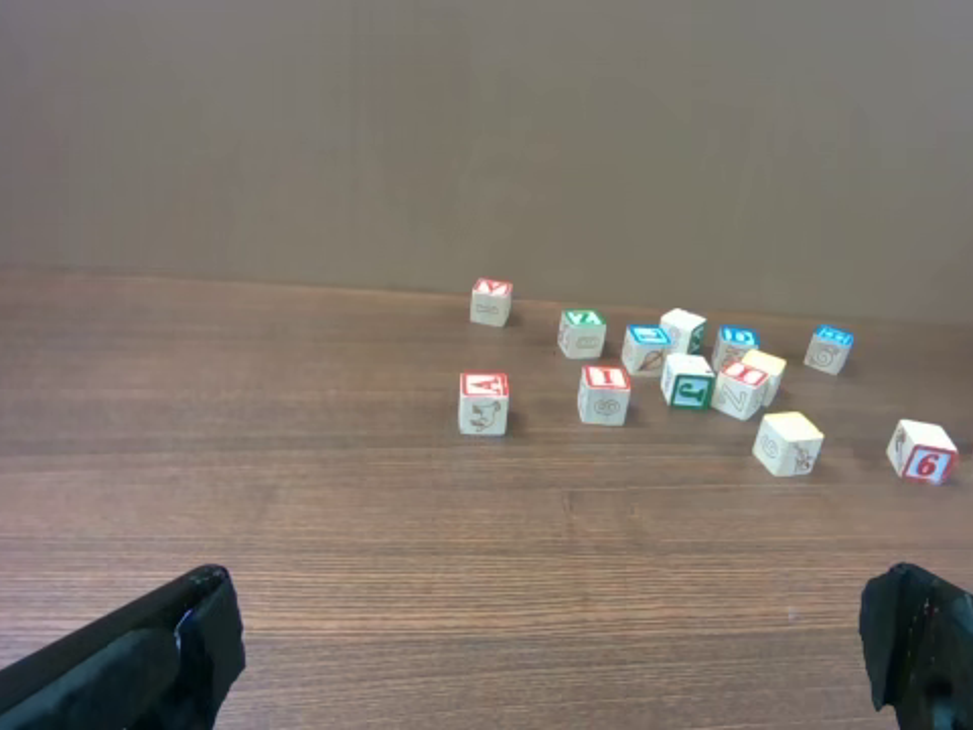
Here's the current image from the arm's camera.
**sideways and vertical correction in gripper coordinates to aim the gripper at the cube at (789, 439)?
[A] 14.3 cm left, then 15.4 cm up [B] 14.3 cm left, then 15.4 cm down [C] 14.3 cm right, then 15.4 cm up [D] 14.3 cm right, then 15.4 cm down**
[D]

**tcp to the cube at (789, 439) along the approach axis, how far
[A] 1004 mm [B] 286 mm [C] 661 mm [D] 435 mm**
[B]

